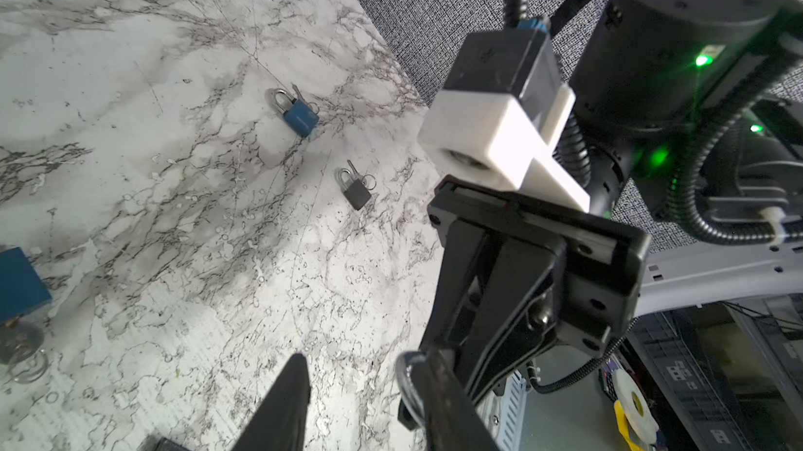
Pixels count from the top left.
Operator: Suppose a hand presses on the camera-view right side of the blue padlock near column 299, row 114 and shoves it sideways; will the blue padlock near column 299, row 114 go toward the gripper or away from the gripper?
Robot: Away from the gripper
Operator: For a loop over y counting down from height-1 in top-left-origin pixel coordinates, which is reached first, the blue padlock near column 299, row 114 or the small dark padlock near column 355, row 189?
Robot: The small dark padlock
